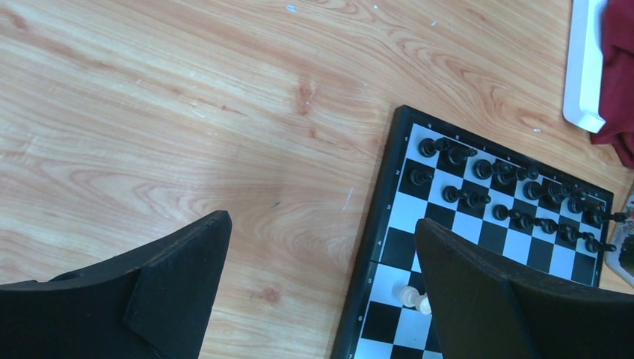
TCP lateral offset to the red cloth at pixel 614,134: 322 mm right
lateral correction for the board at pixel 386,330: right
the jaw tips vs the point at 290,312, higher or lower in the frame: higher
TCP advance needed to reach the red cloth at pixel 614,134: 193 mm
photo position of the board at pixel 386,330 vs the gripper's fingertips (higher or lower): lower
